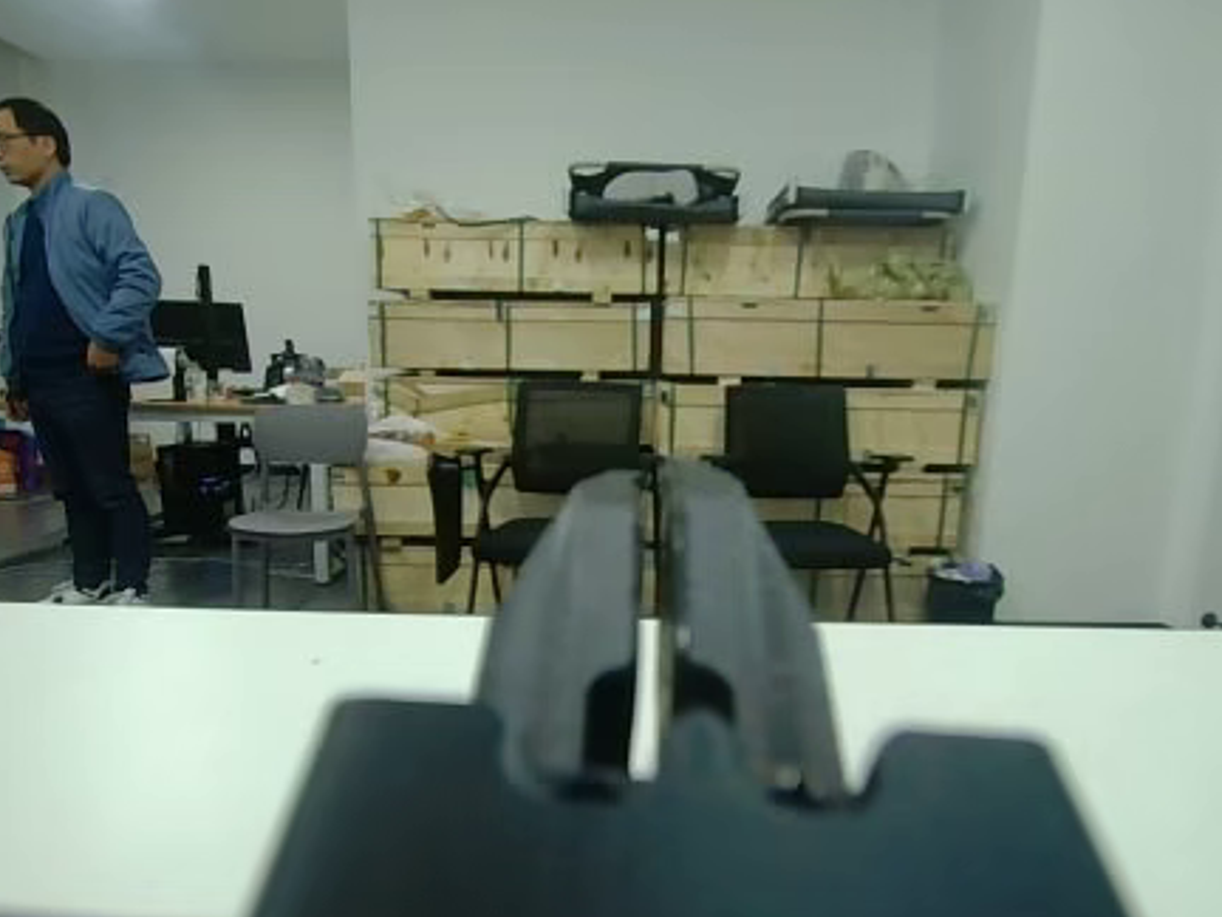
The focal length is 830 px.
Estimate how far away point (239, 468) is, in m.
3.369
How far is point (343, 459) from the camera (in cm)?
248.8
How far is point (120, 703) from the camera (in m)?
0.491
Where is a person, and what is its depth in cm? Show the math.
Pixel: (66, 343)
Opposite edges: (0, 355), (155, 346)
Size in the image = √((155 - 0)² + (355 - 346)²) = 155 px
Physical size ≈ 45.4 cm
Distance = focal length · physical size / size in the image = 830 · 45.4 / 155 = 243.1 cm
